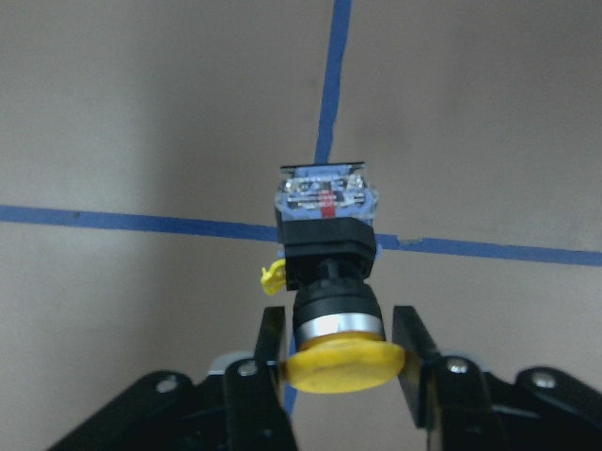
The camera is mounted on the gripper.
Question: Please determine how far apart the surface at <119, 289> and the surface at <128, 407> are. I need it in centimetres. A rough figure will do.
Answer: Roughly 19 cm.

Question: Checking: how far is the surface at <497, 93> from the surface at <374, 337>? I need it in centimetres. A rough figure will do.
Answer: Roughly 19 cm.

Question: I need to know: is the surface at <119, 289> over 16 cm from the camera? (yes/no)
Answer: Yes.

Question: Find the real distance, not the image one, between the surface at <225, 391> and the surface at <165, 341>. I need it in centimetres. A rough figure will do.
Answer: Roughly 19 cm.

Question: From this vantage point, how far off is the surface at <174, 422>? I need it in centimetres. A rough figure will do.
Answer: Roughly 10 cm.

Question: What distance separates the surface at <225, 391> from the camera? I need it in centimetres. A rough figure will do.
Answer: Roughly 10 cm.

